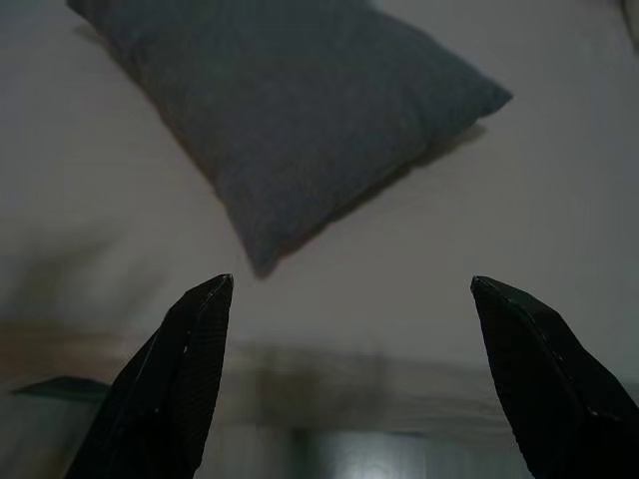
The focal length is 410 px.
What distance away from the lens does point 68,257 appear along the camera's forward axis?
1.183 feet

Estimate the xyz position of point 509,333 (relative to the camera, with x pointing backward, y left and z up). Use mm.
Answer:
(-90, -43, -22)

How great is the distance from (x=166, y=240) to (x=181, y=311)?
29.8cm

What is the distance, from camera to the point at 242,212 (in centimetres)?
30.0

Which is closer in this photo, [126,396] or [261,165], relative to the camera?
[126,396]

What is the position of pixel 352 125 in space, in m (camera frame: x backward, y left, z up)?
(-0.306, -0.025, 0.084)

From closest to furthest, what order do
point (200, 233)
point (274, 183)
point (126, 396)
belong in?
point (126, 396), point (274, 183), point (200, 233)

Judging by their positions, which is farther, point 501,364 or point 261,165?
point 261,165

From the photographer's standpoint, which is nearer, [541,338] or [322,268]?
[541,338]

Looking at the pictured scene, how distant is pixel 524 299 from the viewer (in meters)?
0.09

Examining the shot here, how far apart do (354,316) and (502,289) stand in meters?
0.24

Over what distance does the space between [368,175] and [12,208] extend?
1.130ft

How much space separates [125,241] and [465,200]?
323 millimetres

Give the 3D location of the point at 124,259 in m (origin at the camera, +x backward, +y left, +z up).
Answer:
(-0.356, 0.173, -0.021)

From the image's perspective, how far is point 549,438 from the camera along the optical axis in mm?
75

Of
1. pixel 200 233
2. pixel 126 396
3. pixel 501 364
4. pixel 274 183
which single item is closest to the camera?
pixel 126 396

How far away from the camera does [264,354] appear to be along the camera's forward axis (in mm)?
333

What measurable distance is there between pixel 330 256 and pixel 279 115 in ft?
0.42

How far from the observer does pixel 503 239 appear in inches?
14.71

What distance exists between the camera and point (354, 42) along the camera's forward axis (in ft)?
1.09

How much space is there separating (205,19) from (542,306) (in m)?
0.36

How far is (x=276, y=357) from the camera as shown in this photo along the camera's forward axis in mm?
332

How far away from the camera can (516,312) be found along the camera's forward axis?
8.7 cm
